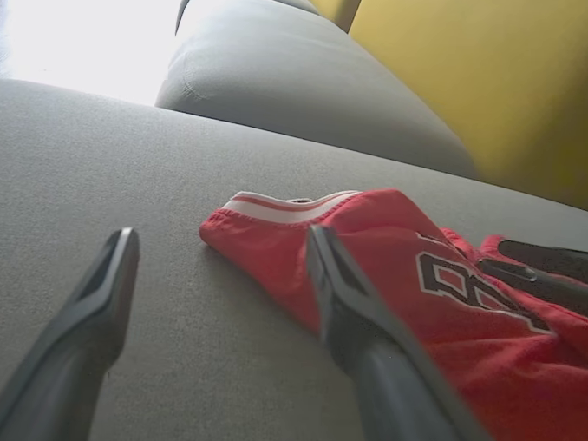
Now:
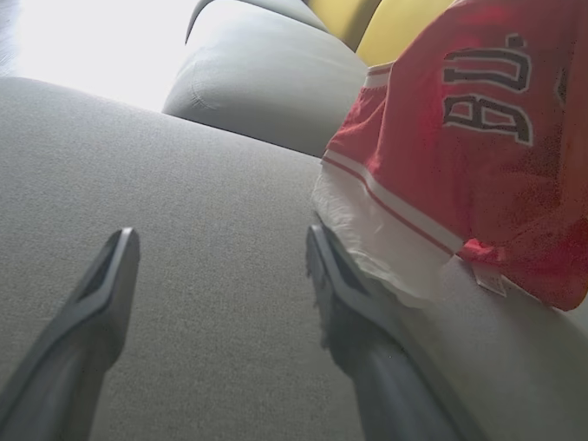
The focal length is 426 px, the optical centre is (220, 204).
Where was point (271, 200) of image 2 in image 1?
[268, 189]
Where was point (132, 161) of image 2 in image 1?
[124, 157]
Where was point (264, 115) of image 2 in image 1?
[258, 102]
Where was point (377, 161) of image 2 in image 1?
moved
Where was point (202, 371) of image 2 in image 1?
[206, 368]
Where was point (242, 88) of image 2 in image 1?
[234, 76]
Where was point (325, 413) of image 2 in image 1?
[336, 404]
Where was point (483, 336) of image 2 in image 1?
hidden
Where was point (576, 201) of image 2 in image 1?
moved
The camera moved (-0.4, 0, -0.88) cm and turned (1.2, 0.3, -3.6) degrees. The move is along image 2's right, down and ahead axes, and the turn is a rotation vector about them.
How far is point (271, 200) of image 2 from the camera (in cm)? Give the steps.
Same point in image 1: (268, 189)
Lens distortion: small
Corrected for the turn = (268, 189) rotated by (-1.2, -0.3, 3.6) degrees = (266, 201)
Disparity in x = 266 − 271 = -5 px, too small to triangulate
Estimated depth ≈ 37.5 cm
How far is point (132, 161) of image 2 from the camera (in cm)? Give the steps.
Same point in image 1: (124, 157)
Lens distortion: small
Corrected for the turn = (124, 157) rotated by (-1.2, -0.3, 3.6) degrees = (125, 160)
Disparity in x = 125 − 132 = -7 px, too small to triangulate
Estimated depth ≈ 36.8 cm
